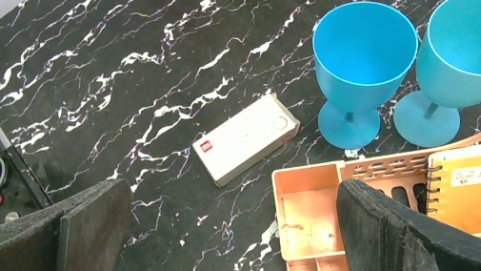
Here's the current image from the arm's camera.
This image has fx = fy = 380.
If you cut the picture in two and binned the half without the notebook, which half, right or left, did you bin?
left

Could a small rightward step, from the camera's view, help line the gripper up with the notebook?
yes

